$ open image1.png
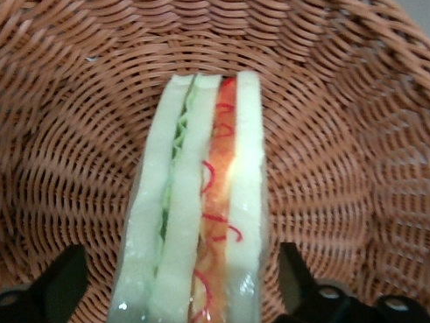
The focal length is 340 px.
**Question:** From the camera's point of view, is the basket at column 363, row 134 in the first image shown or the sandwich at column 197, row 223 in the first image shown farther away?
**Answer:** The basket

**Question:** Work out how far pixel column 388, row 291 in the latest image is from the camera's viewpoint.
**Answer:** Roughly 19.7 centimeters

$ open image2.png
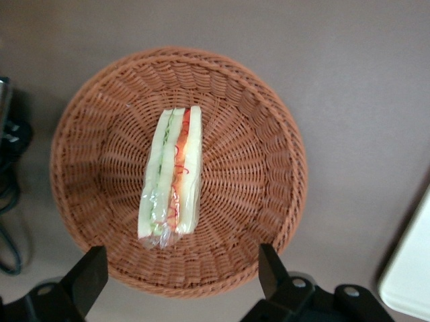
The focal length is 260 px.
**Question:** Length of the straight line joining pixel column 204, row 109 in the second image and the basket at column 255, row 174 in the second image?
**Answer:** Roughly 10.5 centimeters

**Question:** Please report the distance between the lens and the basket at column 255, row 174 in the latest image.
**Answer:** Roughly 33.3 centimeters

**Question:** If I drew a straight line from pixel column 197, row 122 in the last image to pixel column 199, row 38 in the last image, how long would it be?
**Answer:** Roughly 10.9 centimeters

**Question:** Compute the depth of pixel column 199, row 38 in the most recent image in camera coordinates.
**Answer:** Roughly 31.4 centimeters

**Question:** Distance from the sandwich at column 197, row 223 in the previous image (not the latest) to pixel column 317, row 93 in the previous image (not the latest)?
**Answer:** Roughly 11.1 centimeters

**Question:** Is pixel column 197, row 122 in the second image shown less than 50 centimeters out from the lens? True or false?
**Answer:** True

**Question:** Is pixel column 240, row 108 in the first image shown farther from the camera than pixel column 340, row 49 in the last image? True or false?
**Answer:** False

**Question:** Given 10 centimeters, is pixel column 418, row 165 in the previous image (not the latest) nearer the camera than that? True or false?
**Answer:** False

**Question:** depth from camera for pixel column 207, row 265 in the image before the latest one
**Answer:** Roughly 12.1 centimeters

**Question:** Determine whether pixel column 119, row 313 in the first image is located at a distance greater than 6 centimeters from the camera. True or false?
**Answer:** True

